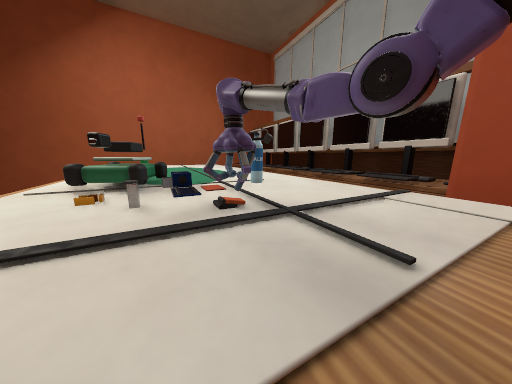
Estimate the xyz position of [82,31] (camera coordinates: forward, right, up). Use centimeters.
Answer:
(352.6, -338.0, 312.7)

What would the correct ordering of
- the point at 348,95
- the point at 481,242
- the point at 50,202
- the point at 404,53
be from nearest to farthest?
the point at 404,53
the point at 348,95
the point at 481,242
the point at 50,202

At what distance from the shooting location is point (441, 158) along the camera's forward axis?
225.5 centimetres

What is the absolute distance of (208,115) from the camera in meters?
4.856

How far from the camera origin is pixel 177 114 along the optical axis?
4.516 metres

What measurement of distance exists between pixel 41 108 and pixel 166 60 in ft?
8.545

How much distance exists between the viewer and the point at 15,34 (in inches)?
124.55

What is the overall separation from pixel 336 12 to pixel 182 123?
153.87 inches

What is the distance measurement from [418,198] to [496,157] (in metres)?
0.591

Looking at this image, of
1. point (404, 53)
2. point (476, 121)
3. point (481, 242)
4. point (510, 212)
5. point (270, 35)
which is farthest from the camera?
point (270, 35)

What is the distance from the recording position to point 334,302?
0.669 feet

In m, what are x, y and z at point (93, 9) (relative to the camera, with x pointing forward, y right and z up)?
(3.544, -3.181, 3.573)

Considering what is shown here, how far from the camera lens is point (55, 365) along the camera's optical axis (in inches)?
5.58

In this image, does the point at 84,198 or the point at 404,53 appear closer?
the point at 404,53

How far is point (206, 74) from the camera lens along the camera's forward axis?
466.3 cm

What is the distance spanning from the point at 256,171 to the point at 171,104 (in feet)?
14.442

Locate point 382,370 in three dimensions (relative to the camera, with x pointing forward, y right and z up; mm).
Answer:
(146, 102, -144)

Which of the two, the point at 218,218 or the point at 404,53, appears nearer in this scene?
the point at 404,53

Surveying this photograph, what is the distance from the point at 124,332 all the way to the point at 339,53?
4458 mm

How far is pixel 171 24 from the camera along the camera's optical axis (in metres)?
4.151

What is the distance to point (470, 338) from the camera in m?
0.172

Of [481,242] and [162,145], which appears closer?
[481,242]

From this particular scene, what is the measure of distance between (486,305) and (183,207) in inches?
24.74
